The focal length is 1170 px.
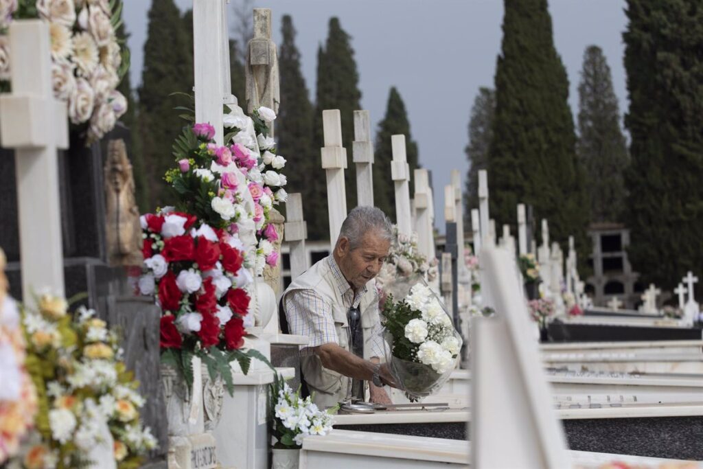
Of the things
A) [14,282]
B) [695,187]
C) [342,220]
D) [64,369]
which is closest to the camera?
[64,369]

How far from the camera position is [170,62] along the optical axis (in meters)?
41.3

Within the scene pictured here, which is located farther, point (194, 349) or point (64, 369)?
point (194, 349)

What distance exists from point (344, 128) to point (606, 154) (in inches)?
879

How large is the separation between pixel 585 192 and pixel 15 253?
44.3 meters

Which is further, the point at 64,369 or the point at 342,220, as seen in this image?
the point at 342,220

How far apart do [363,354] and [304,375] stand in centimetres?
63

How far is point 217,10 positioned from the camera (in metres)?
4.49

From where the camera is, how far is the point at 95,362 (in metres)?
2.57

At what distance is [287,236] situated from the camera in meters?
7.91

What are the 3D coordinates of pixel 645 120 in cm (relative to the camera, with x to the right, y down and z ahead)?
(1029, -399, 4100)

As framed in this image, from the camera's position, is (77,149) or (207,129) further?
(207,129)

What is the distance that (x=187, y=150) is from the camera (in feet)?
13.8

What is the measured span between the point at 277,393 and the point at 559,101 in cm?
4137

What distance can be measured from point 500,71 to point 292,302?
39.5 meters

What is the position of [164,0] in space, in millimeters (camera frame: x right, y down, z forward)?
(-6713, -8401, 42062)

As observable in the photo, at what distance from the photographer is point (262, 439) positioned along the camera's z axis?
179 inches

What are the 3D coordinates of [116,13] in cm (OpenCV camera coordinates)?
(-66, -62, 329)

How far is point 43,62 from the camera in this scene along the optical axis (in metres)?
2.70

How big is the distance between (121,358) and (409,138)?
44.7 m

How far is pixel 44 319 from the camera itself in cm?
248

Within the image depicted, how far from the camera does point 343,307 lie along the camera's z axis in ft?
19.5

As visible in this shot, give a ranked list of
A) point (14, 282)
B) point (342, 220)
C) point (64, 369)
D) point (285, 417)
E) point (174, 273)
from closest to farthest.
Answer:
1. point (64, 369)
2. point (14, 282)
3. point (174, 273)
4. point (285, 417)
5. point (342, 220)
